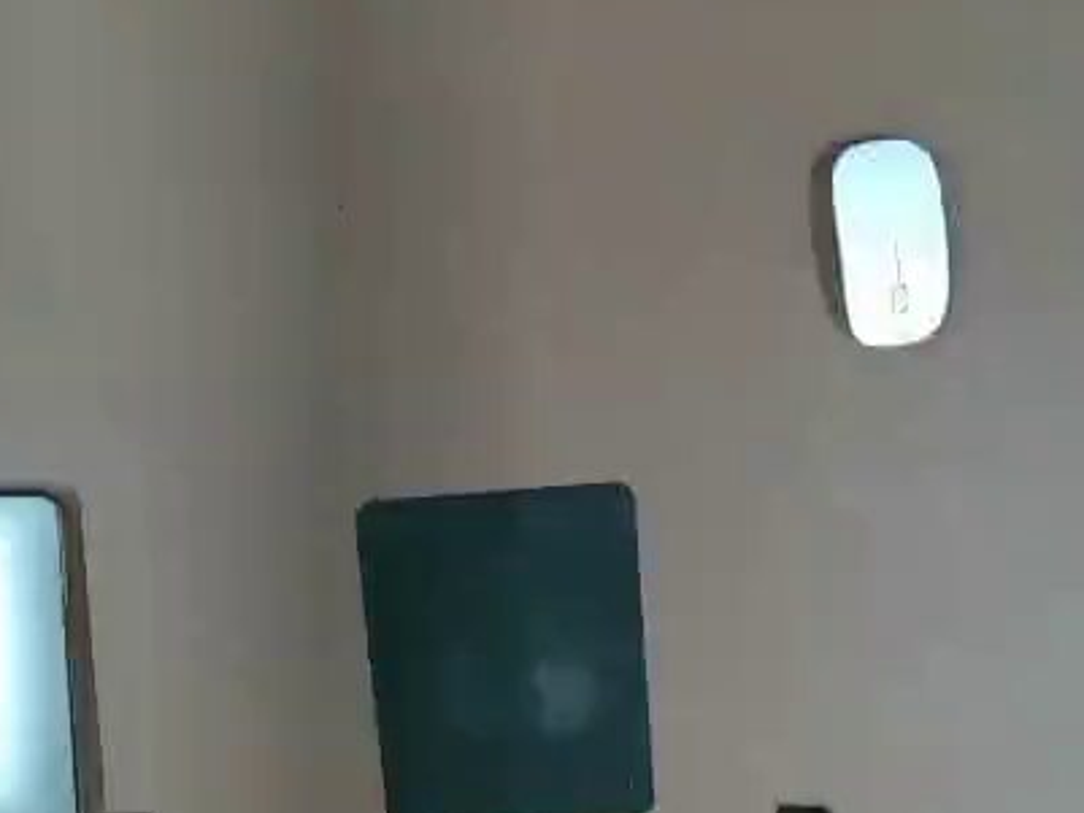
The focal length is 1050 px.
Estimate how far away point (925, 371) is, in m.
0.59
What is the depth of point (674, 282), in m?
0.59
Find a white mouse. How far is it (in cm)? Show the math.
Pixel: (888, 198)
Opposite edges: (882, 138), (902, 345)
Size in the image = sqrt((902 - 882)^2 + (345 - 138)^2) = 208 px
Physical size ≈ 11.4 cm
Distance from the camera = focal length * physical size / size in the image = 1050 * 11.4 / 208 = 57.5 cm
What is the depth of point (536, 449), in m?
0.60
